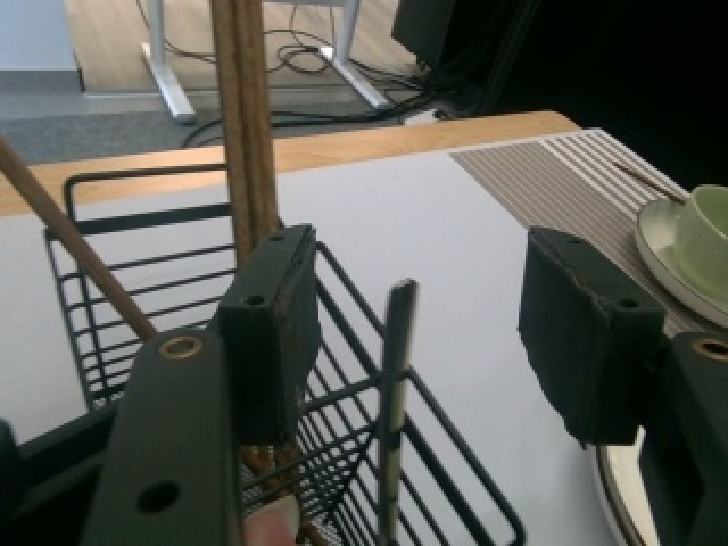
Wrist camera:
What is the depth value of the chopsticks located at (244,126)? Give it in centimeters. roughly 18.8 centimeters
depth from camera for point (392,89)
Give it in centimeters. roughly 212.3 centimeters
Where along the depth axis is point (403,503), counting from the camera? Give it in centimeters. roughly 26.1 centimeters
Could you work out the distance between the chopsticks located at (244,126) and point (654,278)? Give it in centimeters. roughly 42.5 centimeters
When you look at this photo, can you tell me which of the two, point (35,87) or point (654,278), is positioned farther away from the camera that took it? point (35,87)
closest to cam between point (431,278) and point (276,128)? point (431,278)
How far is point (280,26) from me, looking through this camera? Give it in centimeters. roughly 231.0 centimeters
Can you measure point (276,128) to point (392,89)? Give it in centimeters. roughly 66.8 centimeters
